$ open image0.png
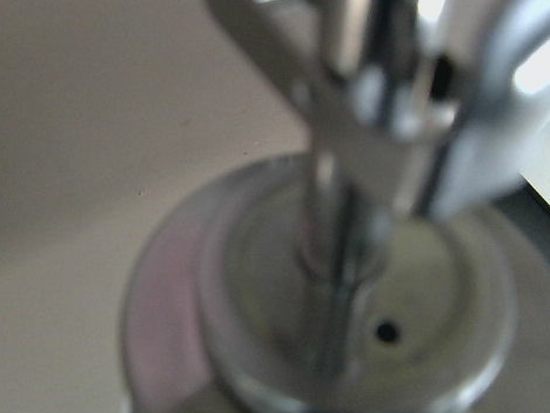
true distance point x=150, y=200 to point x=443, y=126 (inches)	14
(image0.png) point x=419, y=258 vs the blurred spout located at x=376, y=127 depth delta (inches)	2
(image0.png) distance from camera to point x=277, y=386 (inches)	5
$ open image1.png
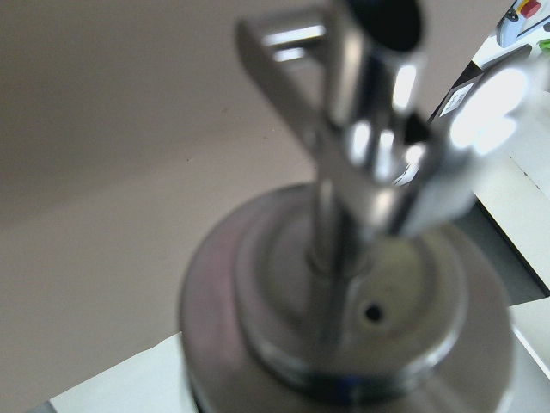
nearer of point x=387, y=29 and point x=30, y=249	point x=387, y=29
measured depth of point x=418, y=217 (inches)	4
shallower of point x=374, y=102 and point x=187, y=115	point x=374, y=102
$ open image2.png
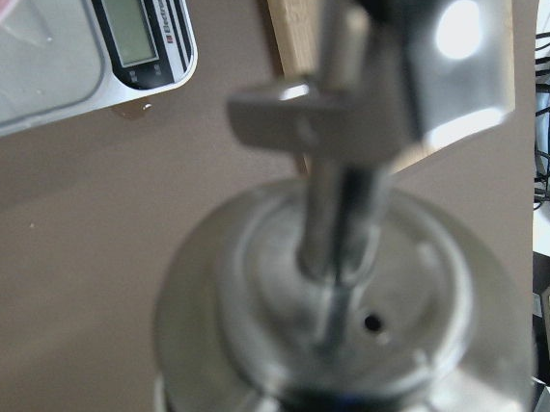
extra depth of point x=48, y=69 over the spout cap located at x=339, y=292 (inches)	3
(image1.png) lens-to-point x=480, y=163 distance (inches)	4
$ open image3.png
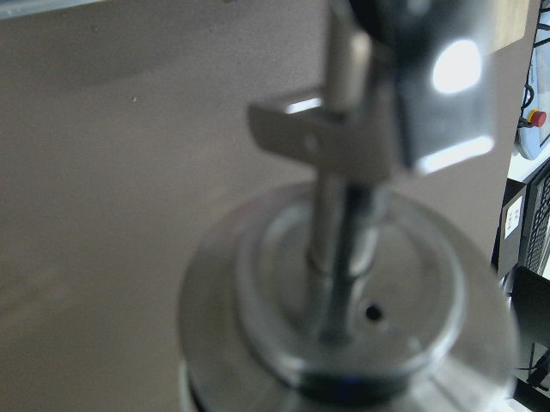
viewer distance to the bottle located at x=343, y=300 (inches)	5
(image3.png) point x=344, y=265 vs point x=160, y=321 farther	point x=160, y=321
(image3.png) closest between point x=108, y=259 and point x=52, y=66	point x=52, y=66
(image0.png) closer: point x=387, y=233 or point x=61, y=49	point x=387, y=233
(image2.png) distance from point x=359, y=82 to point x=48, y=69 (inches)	7
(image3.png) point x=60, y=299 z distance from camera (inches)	10
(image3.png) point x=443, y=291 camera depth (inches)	5
